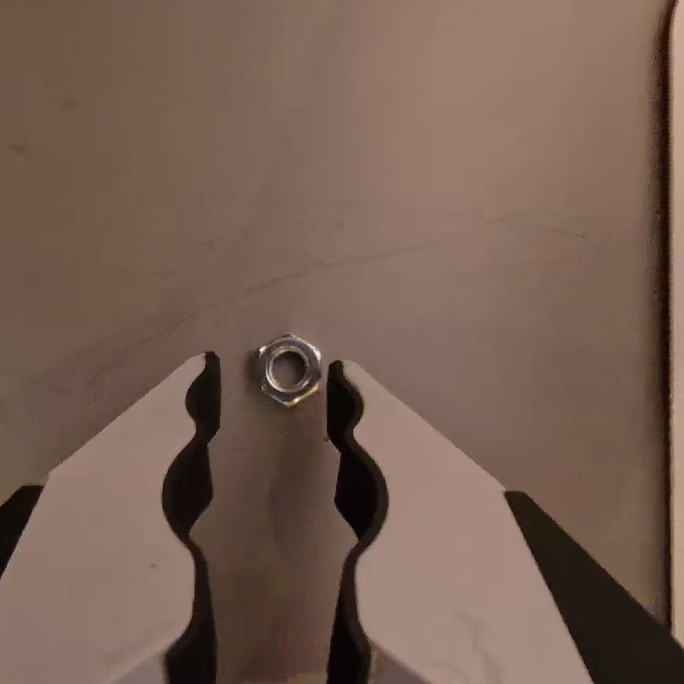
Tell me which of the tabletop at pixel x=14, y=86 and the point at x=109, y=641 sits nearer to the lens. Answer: point at x=109, y=641
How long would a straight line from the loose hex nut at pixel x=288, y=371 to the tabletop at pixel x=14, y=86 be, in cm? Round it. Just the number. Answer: 10
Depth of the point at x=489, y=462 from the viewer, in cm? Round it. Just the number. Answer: 17
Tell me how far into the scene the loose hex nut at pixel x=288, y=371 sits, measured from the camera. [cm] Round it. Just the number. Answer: 16
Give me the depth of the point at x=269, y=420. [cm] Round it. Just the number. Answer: 16
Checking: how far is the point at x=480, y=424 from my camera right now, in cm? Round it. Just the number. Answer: 17
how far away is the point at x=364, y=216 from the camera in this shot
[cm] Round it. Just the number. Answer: 17
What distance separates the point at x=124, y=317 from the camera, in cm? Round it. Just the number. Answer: 16
